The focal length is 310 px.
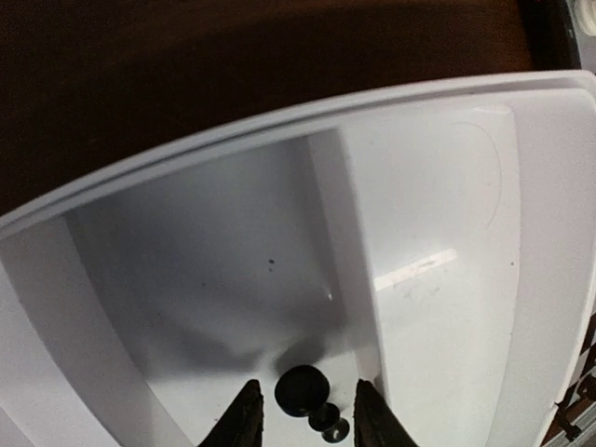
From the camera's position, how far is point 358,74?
0.272 ft

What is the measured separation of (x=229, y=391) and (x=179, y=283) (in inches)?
1.83

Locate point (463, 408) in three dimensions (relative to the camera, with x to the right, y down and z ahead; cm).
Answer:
(8.3, 9.3, 13.4)

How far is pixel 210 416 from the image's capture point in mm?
105

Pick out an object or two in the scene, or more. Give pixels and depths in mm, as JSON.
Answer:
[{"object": "white rectangular divided tray", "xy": [438, 186], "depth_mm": 94}]

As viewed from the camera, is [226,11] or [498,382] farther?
[498,382]

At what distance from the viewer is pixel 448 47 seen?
0.08 m

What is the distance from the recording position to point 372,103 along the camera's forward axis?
4.5 cm

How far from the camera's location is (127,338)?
0.295 feet

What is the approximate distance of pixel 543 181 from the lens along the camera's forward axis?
0.09 m

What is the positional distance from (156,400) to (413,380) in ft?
0.34

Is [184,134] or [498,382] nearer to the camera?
[184,134]

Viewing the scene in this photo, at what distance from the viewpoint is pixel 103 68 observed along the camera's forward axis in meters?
0.07

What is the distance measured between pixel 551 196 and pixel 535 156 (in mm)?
15

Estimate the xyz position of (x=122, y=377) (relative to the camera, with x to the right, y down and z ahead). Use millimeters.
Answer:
(-61, 48, 84)

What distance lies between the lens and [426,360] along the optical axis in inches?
4.56

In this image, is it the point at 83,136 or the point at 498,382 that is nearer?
the point at 83,136

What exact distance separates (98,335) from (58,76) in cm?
8.0
